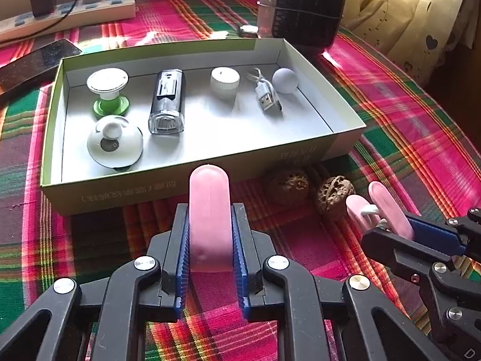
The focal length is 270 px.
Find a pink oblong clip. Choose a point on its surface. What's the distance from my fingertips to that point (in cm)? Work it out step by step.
Where the fingertips would meet: pixel (209, 213), depth ≈ 13.1 cm
Pink oblong clip: pixel (209, 192), depth ≈ 11.2 cm
Ahead = object depth - fingertip depth = 11.2 - 13.1 = -1.9 cm
Right of the fingertips ≈ 0.0 cm
Down from the fingertips ≈ -1.4 cm
Total distance = √(ahead² + right² + down²) = √((-1.9)² + 0.0² + (-1.4)²) = 2.4 cm
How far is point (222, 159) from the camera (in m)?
0.16
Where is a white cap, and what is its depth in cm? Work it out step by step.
Position in the image: (224, 82)
Edge pixels: (210, 82), (238, 82)
Apparent span = 238 - 210 = 28 px
Physical span ≈ 2.6 cm
Distance from the camera = focal length · physical span / apparent span = 270 · 2.6 / 28 = 25.1 cm
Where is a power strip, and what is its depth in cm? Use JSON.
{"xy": [91, 14], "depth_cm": 34.4}
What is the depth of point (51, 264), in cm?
13.0
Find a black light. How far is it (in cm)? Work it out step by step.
Position in the image: (168, 101)
Edge pixels: (152, 102), (182, 102)
Apparent span = 182 - 152 = 30 px
Physical span ≈ 2.4 cm
Distance from the camera = focal length · physical span / apparent span = 270 · 2.4 / 30 = 21.6 cm
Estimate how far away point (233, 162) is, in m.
0.16
